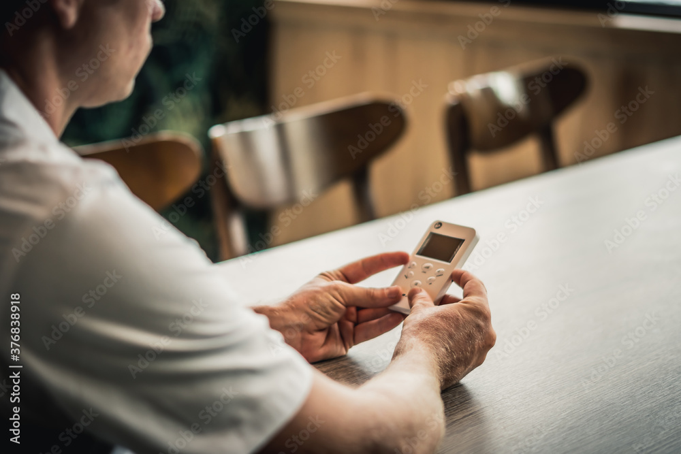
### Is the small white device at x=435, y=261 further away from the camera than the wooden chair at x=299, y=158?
No

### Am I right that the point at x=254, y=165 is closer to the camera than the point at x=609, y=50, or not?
Yes

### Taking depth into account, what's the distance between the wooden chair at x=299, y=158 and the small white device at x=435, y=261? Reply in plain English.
Roughly 0.63 m.

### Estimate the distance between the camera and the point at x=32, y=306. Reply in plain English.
Looks like 0.75 m.

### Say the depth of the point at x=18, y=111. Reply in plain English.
About 0.80 m from the camera.

